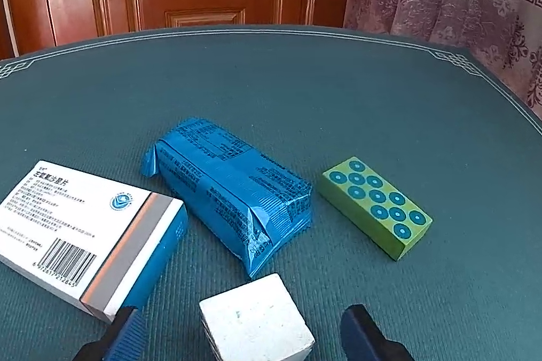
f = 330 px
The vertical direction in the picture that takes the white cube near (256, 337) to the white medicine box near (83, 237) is up.
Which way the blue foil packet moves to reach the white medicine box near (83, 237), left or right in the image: left.
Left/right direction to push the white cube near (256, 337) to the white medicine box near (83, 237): left.
